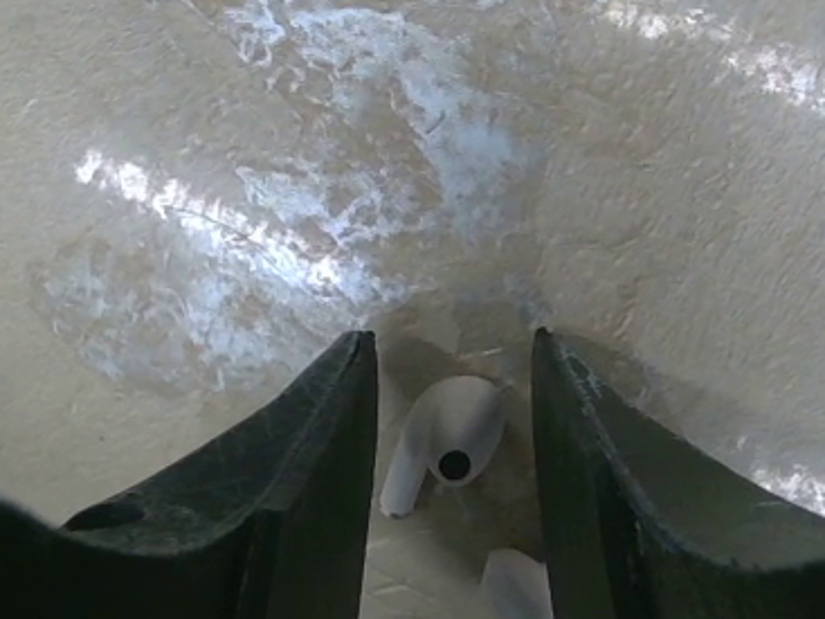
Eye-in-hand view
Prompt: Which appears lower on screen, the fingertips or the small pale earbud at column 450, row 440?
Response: The small pale earbud at column 450, row 440

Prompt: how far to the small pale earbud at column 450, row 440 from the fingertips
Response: Roughly 1.6 cm

